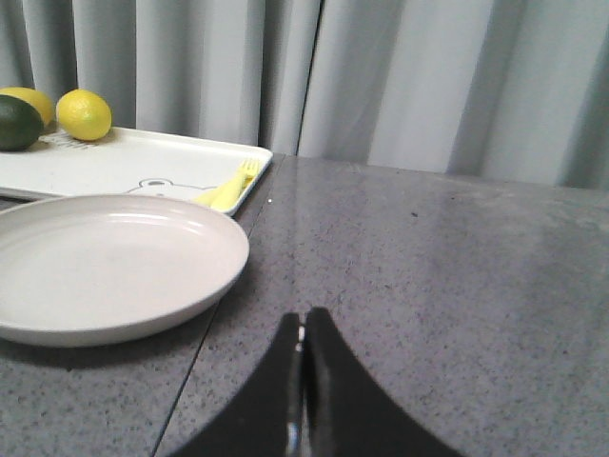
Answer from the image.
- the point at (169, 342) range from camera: 28.0 cm
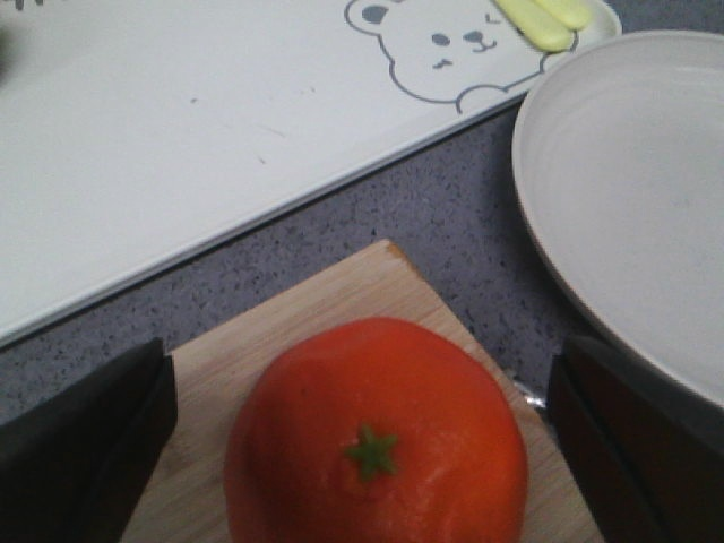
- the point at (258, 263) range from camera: 21.3 cm
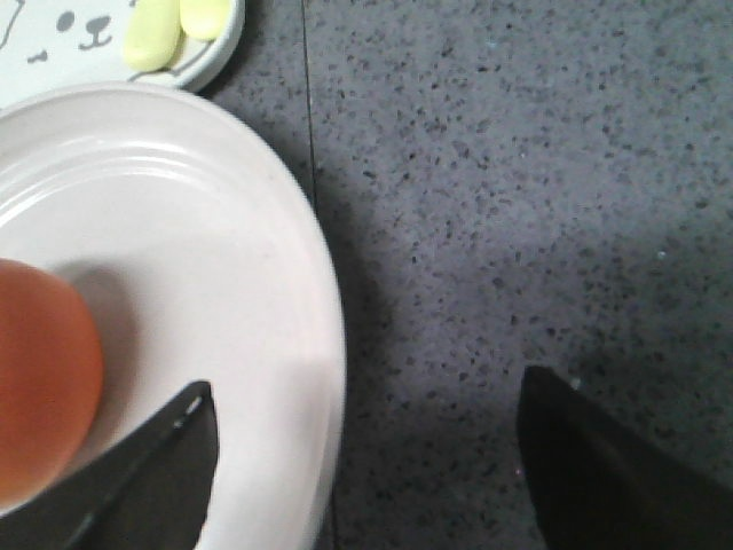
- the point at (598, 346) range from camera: 14.4 cm
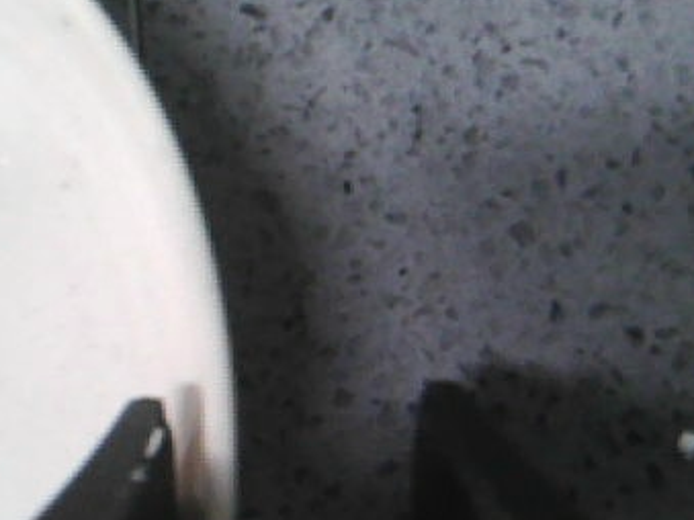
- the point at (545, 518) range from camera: 8.7 cm
